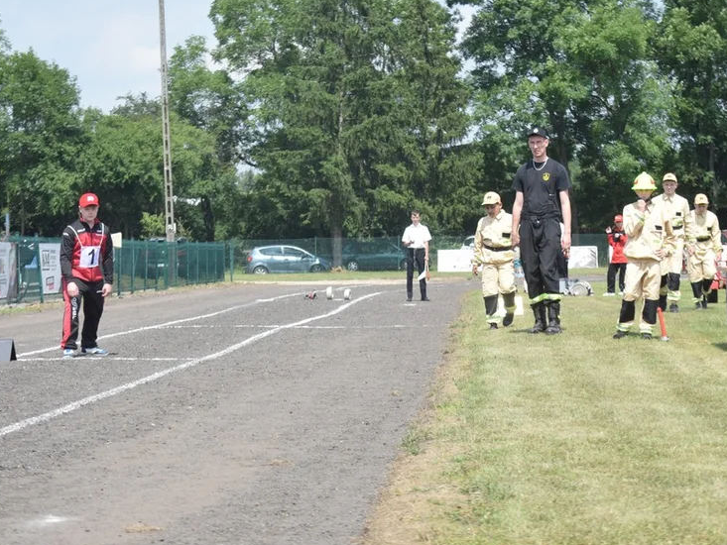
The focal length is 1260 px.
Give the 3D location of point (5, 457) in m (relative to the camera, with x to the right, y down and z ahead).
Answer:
(-2.22, 1.15, 7.92)

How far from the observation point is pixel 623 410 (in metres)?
8.82

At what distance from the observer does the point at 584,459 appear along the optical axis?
6917 mm

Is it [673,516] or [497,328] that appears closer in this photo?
[673,516]

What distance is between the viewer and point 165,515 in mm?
6227

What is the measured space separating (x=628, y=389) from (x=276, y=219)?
69991mm

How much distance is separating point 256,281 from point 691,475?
162ft

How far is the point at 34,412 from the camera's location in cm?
993

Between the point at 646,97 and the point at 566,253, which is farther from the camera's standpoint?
the point at 646,97

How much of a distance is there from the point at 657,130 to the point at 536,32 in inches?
325

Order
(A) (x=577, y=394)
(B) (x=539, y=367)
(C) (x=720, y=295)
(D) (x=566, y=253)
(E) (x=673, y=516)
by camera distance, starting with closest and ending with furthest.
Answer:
(E) (x=673, y=516) < (A) (x=577, y=394) < (B) (x=539, y=367) < (D) (x=566, y=253) < (C) (x=720, y=295)

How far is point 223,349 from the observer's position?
15636 millimetres

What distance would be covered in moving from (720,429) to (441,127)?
6557 centimetres

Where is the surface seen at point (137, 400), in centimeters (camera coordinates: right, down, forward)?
(-189, 107, 1062)

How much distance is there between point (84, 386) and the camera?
459 inches

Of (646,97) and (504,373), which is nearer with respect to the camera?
(504,373)

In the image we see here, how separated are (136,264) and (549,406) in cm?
3111

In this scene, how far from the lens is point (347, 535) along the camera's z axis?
569cm

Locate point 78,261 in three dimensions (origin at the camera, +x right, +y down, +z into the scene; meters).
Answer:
(-3.40, -0.14, 15.17)

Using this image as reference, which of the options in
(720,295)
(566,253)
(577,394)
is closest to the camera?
(577,394)

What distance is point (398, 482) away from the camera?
266 inches

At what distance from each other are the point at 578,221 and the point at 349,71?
627 inches

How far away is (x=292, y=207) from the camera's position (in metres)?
76.5
